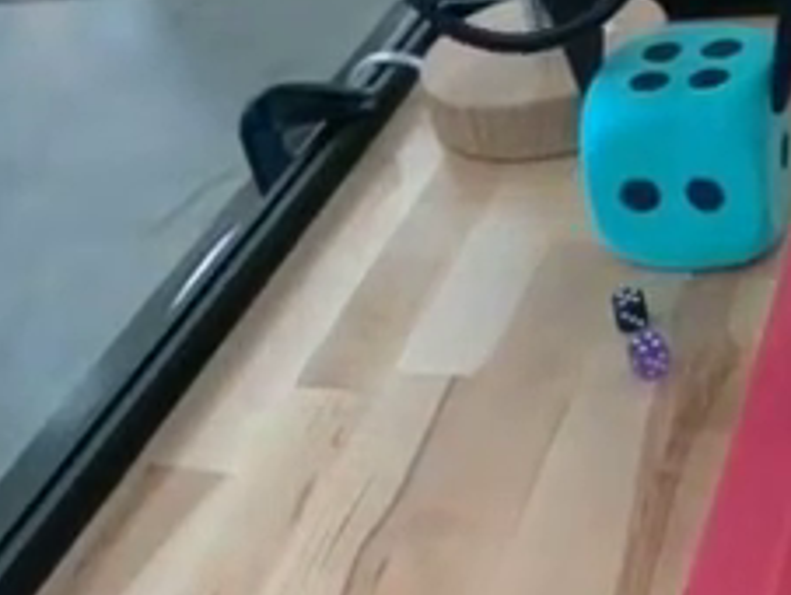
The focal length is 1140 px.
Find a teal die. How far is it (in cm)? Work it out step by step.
Pixel: (687, 141)
Edge pixels: (687, 26), (687, 267)
Size in pixels = 267 - 26 = 241 px
Physical size ≈ 10.2 cm
Depth = focal length · physical size / size in pixels = 1140 · 10.2 / 241 = 48.2 cm
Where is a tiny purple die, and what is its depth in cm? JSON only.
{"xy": [649, 351], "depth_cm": 46.1}
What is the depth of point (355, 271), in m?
0.563
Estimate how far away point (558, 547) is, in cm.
40.8
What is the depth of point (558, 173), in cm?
58.9
